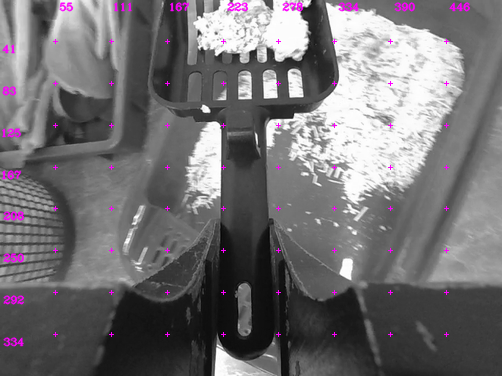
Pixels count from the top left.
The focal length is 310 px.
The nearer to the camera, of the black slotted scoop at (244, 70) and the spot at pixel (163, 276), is the spot at pixel (163, 276).
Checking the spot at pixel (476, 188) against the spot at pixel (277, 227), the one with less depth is the spot at pixel (277, 227).
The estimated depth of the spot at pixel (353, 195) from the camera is 30.6 cm.
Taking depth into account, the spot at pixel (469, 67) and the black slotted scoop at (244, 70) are 22.7 cm apart.
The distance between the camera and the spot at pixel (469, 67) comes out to 27.8 cm.
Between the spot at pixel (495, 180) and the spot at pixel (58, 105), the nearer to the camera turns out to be the spot at pixel (495, 180).
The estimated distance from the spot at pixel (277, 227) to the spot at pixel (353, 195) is 19.5 cm.
